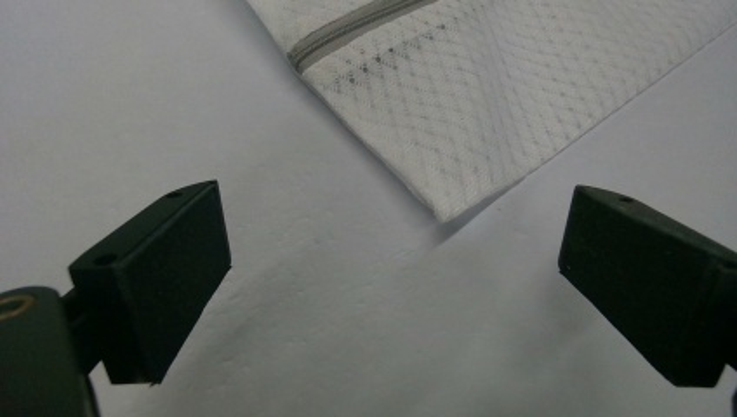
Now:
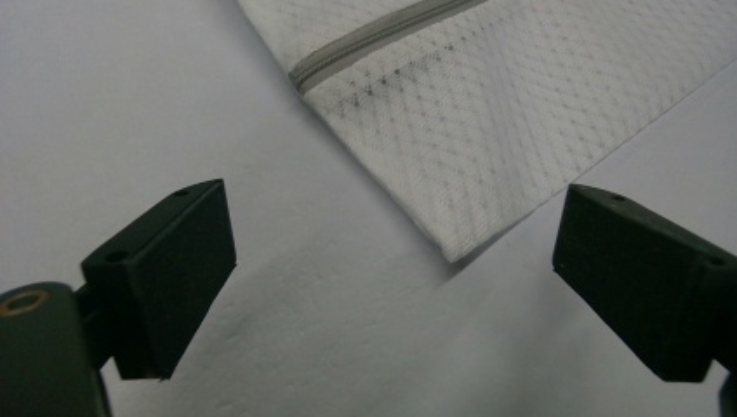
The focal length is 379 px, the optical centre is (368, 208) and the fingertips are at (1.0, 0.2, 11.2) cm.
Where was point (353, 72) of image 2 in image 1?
[349, 50]
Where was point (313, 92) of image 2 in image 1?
[311, 70]
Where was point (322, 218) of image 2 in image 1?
[319, 186]
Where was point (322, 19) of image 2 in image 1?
[319, 3]
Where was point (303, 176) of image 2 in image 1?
[301, 149]
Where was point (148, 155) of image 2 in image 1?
[154, 134]
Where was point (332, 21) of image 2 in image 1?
[329, 4]
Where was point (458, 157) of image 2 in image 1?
[449, 126]
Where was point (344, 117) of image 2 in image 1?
[340, 93]
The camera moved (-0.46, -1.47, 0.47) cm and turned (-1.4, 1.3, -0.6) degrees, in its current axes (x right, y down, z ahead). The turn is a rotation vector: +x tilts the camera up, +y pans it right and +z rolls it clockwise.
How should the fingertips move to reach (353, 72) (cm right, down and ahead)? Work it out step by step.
In image 1: (349, 50)
Lens distortion: small
Corrected for the turn = (349, 50) rotated by (1.4, -1.3, 0.6) degrees = (342, 39)
Disparity in y = 39 - 72 = -33 px
Pixels from centre = 39 - 208 = -169 px
Depth = (focal length * move down - pixels from centre * move ahead) / disparity = (379 * (-1.47) - (-169) * 0.47) / (-33) = (-557.13 - (-79.43)) / (-33) = -477.7 / (-33) = 14.5 cm
Right of the camera = (x - centre x) * depth / focal length = (353 - 368) * 14.5 / 379 = -0.6 cm
Down from the camera = (y - centre y) * depth / focal length = (72 - 208) * 14.5 / 379 = -5.2 cm
Offset = (right, down, depth) - fingertips = (-0.6, -5.2, 14.5) - (1.0, 0.2, 11.2) = (-1.6, -5.4, 3.3) cm
Would closing now pinch that exact spot? no
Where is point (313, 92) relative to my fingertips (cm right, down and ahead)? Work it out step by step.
In image 1: (311, 70)
Lens distortion: small
Corrected for the turn = (311, 70) rotated by (1.4, -1.3, 0.6) degrees = (303, 58)
Disparity in y = 58 - 92 = -34 px
Pixels from centre = 58 - 208 = -150 px
Depth = (focal length * move down - pixels from centre * move ahead) / disparity = (379 * (-1.47) - (-150) * 0.47) / (-34) = (-557.13 - (-70.5)) / (-34) = -486.63 / (-34) = 14.3 cm
Right of the camera = (x - centre x) * depth / focal length = (313 - 368) * 14.3 / 379 = -2.1 cm
Down from the camera = (y - centre y) * depth / focal length = (92 - 208) * 14.3 / 379 = -4.4 cm
Offset = (right, down, depth) - fingertips = (-2.1, -4.4, 14.3) - (1.0, 0.2, 11.2) = (-3.1, -4.6, 3.1) cm
Would closing now pinch that exact spot? no
